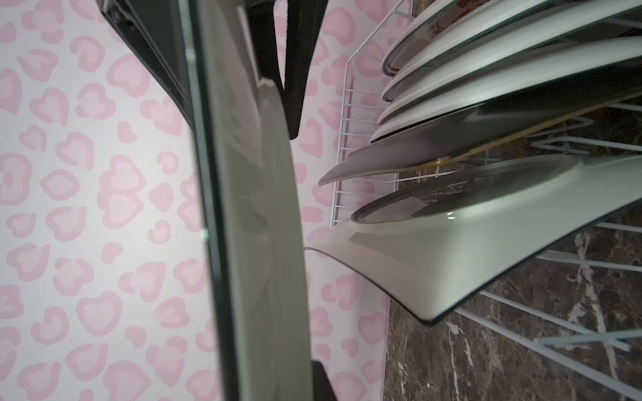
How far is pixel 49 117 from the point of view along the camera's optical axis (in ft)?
1.50

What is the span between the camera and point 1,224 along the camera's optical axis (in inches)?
16.82

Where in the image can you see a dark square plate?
(445, 137)

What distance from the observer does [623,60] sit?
171 millimetres

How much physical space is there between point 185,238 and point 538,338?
492 mm

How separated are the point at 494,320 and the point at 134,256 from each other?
53.4 centimetres

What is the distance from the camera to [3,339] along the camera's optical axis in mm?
414

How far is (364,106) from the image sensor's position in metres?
0.61

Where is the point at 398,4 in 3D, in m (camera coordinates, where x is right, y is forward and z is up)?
(0.140, 0.586, 0.346)

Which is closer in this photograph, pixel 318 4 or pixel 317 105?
pixel 318 4

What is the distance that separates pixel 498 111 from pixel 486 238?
0.07 m

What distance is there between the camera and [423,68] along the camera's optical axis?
21.9cm

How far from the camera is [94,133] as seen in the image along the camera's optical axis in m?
0.47

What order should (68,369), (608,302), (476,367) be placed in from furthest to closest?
(68,369), (476,367), (608,302)

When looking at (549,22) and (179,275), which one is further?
(179,275)

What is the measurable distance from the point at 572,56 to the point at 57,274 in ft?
2.17

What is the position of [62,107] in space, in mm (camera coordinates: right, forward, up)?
(-449, 465, 152)

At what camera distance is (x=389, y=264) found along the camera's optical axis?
0.17 m
